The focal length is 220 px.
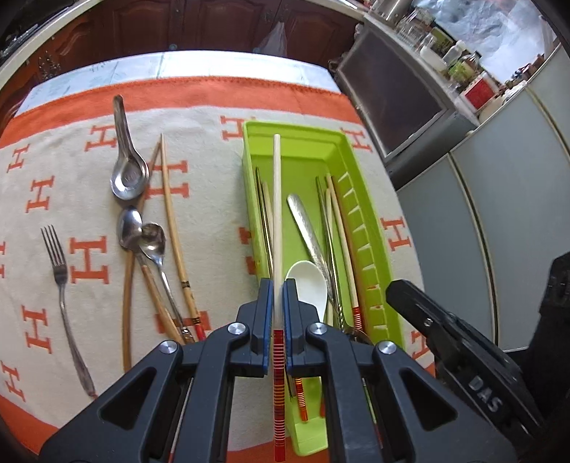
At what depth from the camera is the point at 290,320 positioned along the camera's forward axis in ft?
0.289

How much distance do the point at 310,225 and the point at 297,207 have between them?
0.89 inches

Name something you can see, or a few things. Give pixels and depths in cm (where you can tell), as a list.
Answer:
- pale chopstick (276, 199)
- green tray (372, 228): 20.5 cm
- patterned cloth (212, 184): 21.0 cm
- fork (61, 272)

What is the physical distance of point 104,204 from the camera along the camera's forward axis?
0.165 meters

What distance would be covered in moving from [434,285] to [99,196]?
734mm

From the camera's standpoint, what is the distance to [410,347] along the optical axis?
21.9cm

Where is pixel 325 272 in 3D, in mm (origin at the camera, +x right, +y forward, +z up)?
(39, 206, -38)

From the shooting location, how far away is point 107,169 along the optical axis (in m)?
0.175

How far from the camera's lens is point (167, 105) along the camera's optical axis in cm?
22.4

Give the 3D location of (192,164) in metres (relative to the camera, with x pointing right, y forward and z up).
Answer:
(-0.095, 0.209, 0.068)

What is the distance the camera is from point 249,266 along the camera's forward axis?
7.70 inches

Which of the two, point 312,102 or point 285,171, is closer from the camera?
point 285,171

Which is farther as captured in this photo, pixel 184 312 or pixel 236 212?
pixel 236 212

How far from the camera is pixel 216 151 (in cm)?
22.4

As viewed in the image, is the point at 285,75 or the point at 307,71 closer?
the point at 285,75

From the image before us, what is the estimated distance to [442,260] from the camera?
1.653ft

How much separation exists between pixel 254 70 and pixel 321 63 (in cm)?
78.3
